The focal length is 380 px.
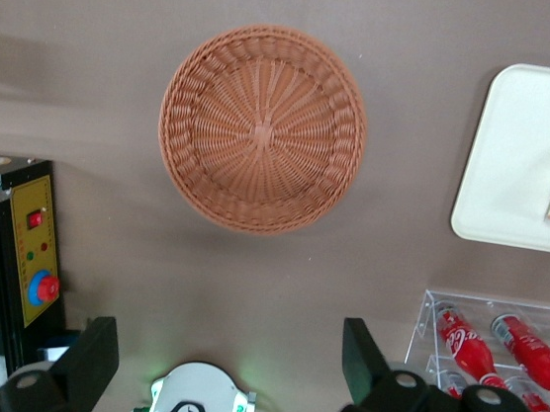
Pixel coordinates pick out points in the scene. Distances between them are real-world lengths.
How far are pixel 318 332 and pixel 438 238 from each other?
266 mm

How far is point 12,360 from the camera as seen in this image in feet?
1.957

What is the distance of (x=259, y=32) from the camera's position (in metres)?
0.505

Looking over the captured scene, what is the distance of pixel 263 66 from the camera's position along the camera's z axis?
55.6 centimetres

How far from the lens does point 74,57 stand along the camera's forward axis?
22.61 inches

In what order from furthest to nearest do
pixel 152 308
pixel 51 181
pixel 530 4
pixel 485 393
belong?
1. pixel 152 308
2. pixel 51 181
3. pixel 530 4
4. pixel 485 393

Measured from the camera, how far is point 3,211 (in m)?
0.524

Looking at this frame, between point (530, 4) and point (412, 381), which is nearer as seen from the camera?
point (412, 381)

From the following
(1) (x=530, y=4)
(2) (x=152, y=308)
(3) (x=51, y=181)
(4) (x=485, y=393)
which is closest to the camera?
(4) (x=485, y=393)

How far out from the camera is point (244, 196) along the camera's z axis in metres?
0.612

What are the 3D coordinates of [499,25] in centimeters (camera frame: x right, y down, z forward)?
(31.1, -25.1, 53.7)

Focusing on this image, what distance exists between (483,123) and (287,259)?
0.367m

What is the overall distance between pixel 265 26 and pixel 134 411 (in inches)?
29.39

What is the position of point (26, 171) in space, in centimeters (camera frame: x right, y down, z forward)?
(-37.4, -5.2, 56.0)

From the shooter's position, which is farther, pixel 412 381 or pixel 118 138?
pixel 118 138

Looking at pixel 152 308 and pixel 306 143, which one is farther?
pixel 152 308

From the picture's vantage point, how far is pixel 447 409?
0.102m

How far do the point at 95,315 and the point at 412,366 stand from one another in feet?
1.954

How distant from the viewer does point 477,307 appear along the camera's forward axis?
0.668 meters

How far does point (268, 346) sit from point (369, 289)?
8.42 inches

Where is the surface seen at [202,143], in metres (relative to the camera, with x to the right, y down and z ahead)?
(-0.113, -0.097, 0.592)

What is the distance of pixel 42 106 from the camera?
0.598 metres

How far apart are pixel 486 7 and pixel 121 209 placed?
0.631m
